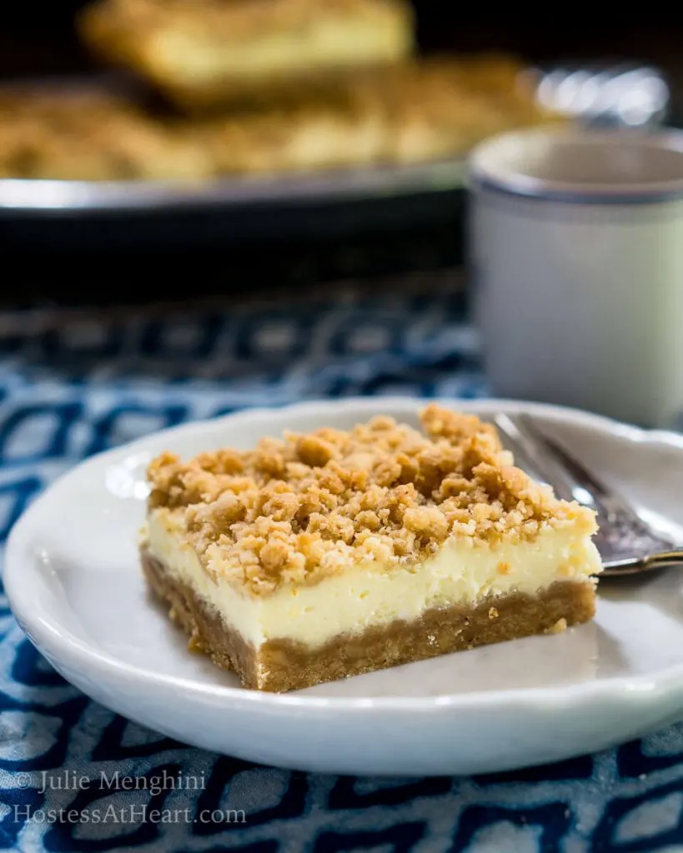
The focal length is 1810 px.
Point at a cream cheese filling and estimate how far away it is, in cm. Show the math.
Pixel: (376, 585)
Endpoints: (178, 578), (599, 568)
Apparent size = √((599 − 178)² + (578 − 568)²) = 421 px
Actual size ≈ 7.4 cm
Distance from the camera = focal length × actual size ÷ apparent size = 1810 × 7.4 ÷ 421 = 31.8 cm
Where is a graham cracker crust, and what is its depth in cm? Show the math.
Pixel: (373, 641)
Endpoints: (188, 641), (591, 614)
Apparent size = √((591 − 188)² + (641 − 614)²) = 404 px
Actual size ≈ 7.2 cm
Distance from the camera = focal length × actual size ÷ apparent size = 1810 × 7.2 ÷ 404 = 32.3 cm
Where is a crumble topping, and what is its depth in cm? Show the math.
Pixel: (353, 500)
Endpoints: (151, 510), (588, 510)
Apparent size = 588 − 151 = 437 px
Actual size ≈ 7.8 cm
Distance from the camera = focal length × actual size ÷ apparent size = 1810 × 7.8 ÷ 437 = 32.3 cm
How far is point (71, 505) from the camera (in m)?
0.35
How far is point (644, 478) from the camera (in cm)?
36.7
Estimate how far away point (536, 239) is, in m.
0.42
